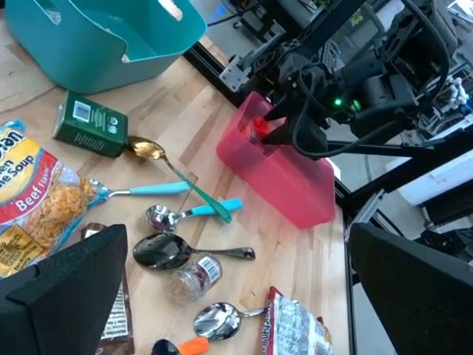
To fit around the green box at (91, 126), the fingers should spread 3 in.
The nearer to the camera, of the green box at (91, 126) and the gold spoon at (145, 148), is the green box.
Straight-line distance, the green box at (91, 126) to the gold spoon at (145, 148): 3 in.
